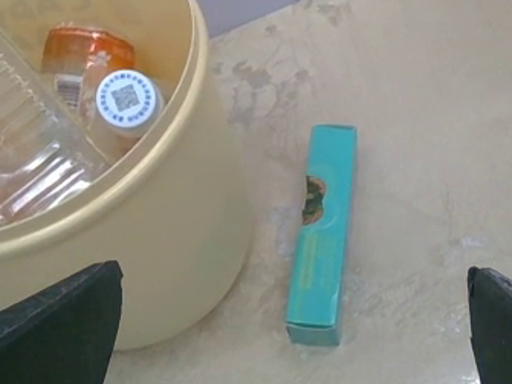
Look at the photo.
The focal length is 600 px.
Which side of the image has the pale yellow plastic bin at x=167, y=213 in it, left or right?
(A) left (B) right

A

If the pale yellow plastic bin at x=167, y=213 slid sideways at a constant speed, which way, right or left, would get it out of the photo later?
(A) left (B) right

B

